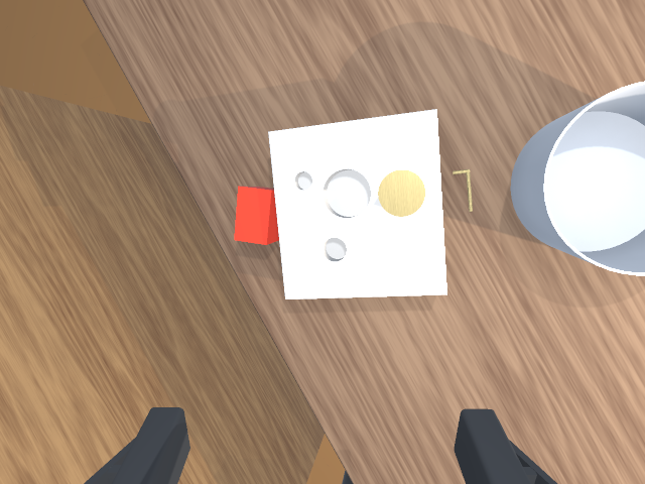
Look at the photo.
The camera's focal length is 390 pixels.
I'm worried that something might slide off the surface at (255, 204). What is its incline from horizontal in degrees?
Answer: approx. 0 degrees
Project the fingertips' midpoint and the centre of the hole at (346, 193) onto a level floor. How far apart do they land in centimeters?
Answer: approx. 7 cm
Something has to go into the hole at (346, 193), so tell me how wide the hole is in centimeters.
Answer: approx. 4 cm
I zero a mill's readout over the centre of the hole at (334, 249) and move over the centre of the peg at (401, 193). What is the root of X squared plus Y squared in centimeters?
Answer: approx. 7 cm
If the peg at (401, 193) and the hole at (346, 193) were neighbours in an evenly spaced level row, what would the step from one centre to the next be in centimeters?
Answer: approx. 5 cm
